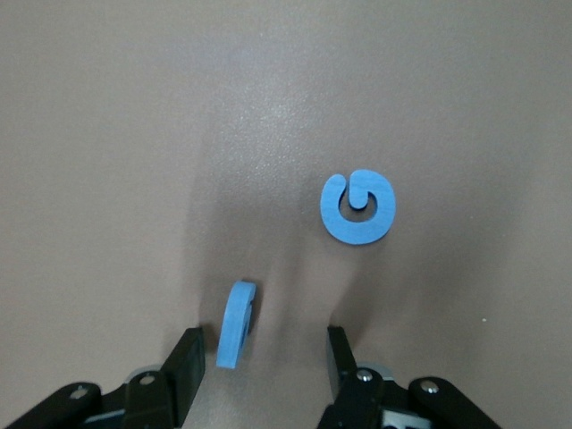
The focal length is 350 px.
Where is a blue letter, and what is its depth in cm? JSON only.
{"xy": [237, 324], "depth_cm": 13.5}
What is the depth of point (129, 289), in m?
0.160
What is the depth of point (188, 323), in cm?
15.8
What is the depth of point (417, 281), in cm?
15.1
